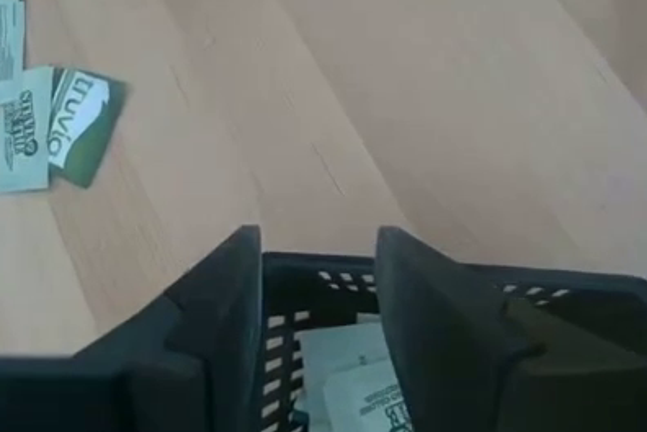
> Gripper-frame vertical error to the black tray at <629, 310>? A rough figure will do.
Down 3 centimetres.
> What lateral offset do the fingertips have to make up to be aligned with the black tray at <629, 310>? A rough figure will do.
Right 9 centimetres.
